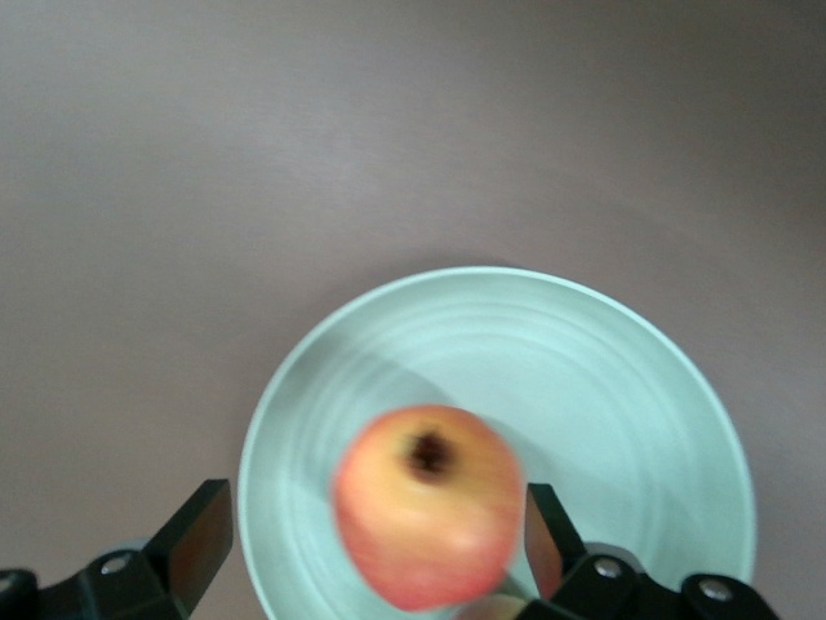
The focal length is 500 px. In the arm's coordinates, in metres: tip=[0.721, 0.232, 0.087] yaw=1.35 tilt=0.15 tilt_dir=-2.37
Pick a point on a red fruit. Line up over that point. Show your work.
Red fruit: pixel (433, 523)
Spot straight below the gripper: (397, 463)
Gap right in the image ≈ 0.015 m
Gap up in the image ≈ -0.020 m
Image right, in the arm's axes = (cos(yaw), sin(yaw)) = (cos(1.35), sin(1.35)) = (0.219, 0.976)
Image up, in the arm's axes = (-sin(yaw), cos(yaw)) = (-0.976, 0.219)
Move = gap right × image right + gap up × image up = 0.015 × (0.219, 0.976) + (-0.020) × (-0.976, 0.219) = (0.023, 0.010) m
New position = tip + move = (0.721, 0.232) + (0.023, 0.010) = (0.744, 0.242) m
Length of the move = √(0.023² + 0.010²) = 0.025 m
Lined up to begin with (within 0.02 m)? 0.025 ≥ 0.02, so no
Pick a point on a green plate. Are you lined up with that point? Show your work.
Green plate: pixel (607, 389)
Spot straight below the gripper: (397, 463)
Gap right in the image ≈ 0.091 m
Gap up in the image ≈ 0.019 m
Image right, in the arm's axes = (cos(yaw), sin(yaw)) = (cos(1.35), sin(1.35)) = (0.219, 0.976)
Image up, in the arm's axes = (-sin(yaw), cos(yaw)) = (-0.976, 0.219)
Move = gap right × image right + gap up × image up = 0.091 × (0.219, 0.976) + 0.019 × (-0.976, 0.219) = (0.001, 0.093) m
New position = tip + move = (0.721, 0.232) + (0.001, 0.093) = (0.722, 0.325) m
Length of the move = √(0.001² + 0.093²) = 0.093 m
Lined up (within 0.02 m)? 0.093 ≥ 0.02, so no
